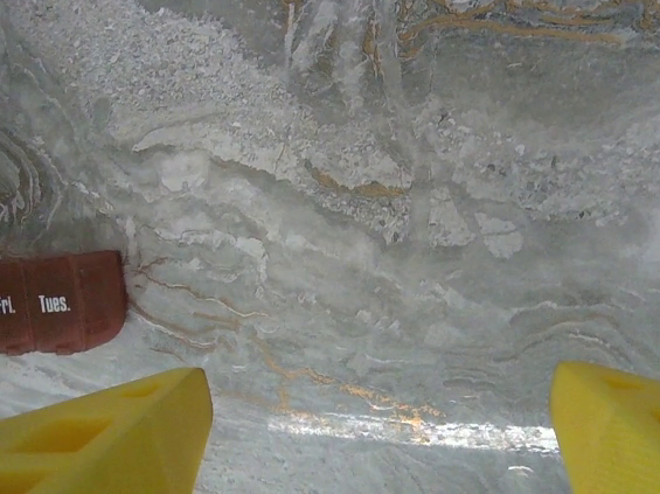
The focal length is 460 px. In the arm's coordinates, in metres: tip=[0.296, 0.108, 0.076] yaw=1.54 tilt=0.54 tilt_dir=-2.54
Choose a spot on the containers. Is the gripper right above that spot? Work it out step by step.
Containers: pixel (58, 301)
Where the gripper would land: (442, 317)
Gap right in the picture ≈ -0.147 m
Gap up in the picture ≈ 0.003 m
Picture right, in the arm's axes = (cos(yaw), sin(yaw)) = (cos(1.54), sin(1.54)) = (0.031, 1.000)
Picture up, in the arm's axes = (-sin(yaw), cos(yaw)) = (-1.000, 0.031)
Move = gap right * picture right + gap up * picture up = -0.147 * (0.031, 1.000) + 0.003 * (-1.000, 0.031) = (-0.008, -0.147) m
Goal = tip + move = (0.296, 0.108) + (-0.008, -0.147) = (0.288, -0.039) m
Length of the move = sqrt((-0.008)^2 + (-0.147)^2) = 0.147 m
Lined up (within 0.02 m)? 0.147 >= 0.02, so no
